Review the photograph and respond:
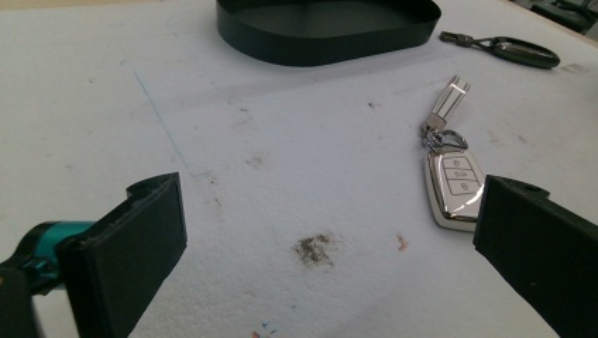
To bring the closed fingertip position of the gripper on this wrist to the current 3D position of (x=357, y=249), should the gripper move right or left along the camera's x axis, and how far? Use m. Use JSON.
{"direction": "right", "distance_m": 0.025}

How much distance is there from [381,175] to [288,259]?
0.320 ft

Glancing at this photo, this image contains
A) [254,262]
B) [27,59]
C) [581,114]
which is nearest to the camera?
[254,262]

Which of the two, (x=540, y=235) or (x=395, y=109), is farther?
(x=395, y=109)

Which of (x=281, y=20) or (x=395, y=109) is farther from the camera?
(x=281, y=20)

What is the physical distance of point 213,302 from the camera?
0.487 ft

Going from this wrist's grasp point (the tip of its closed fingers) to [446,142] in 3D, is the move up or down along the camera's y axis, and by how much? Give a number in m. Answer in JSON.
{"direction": "up", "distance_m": 0.029}

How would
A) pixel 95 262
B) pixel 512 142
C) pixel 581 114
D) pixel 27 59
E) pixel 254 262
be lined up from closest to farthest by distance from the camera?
1. pixel 95 262
2. pixel 254 262
3. pixel 27 59
4. pixel 512 142
5. pixel 581 114

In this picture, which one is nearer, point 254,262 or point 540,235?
point 540,235

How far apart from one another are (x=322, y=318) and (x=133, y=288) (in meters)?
0.11

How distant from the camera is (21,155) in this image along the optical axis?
185 mm

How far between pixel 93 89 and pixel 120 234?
0.737 ft

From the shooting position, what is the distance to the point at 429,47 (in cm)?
39.2

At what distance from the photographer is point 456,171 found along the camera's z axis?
0.22m

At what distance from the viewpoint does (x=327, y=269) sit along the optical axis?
170mm

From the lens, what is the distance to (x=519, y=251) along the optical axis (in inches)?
3.08

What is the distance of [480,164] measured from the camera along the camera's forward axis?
251 millimetres

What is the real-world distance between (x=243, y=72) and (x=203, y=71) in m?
0.04

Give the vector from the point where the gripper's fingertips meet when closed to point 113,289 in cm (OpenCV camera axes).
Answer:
(-4.6, 1.6, -5.4)

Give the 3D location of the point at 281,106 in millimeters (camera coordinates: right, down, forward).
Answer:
(-15, -53, 259)

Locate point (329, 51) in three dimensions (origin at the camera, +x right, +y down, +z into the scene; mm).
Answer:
(30, -117, 303)

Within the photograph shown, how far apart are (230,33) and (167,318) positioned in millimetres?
256

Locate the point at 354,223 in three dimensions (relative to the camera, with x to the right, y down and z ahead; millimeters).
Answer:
(35, 34, 193)

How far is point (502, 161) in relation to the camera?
10.21 inches

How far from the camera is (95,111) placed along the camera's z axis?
0.22 m

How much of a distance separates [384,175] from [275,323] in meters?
0.13

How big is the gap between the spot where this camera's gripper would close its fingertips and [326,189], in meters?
0.09
